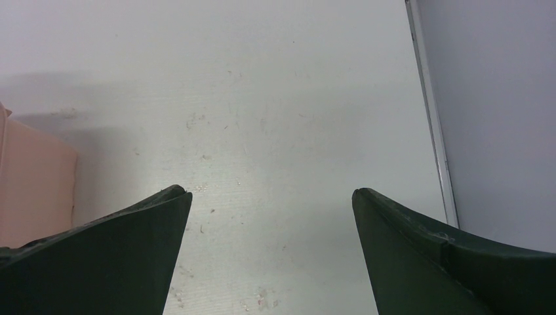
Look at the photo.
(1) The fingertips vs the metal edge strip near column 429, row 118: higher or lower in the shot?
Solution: In the shot, the fingertips appear lower than the metal edge strip near column 429, row 118.
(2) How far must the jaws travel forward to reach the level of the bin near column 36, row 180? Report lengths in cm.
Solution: Roughly 9.5 cm ahead of the tips.
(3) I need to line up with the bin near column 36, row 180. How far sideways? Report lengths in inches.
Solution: 10.1 in to the left, more or less.
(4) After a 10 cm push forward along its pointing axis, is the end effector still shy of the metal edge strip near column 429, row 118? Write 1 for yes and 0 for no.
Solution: 1
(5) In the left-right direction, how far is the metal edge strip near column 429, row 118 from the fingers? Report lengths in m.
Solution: Estimate: 0.227 m to the right.
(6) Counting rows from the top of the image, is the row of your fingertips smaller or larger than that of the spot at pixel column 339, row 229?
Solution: The row number is smaller for the fingertips.
